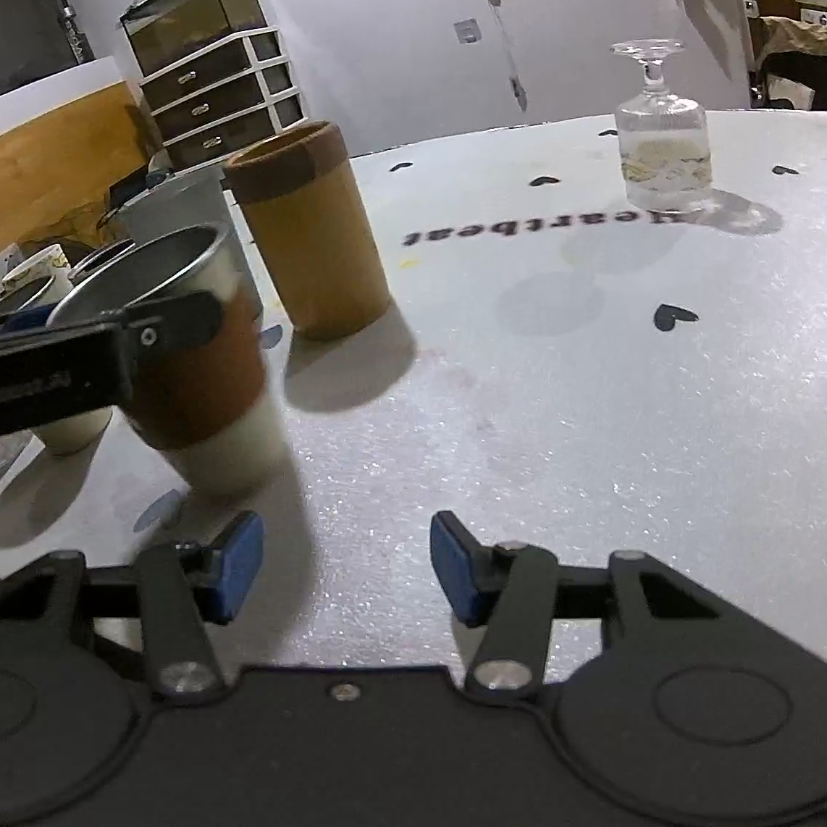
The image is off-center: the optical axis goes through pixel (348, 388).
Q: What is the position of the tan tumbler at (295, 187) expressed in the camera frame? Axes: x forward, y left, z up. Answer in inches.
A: (11.0, 1.2, 4.3)
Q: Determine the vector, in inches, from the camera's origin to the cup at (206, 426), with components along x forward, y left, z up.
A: (8.3, 2.2, -0.6)
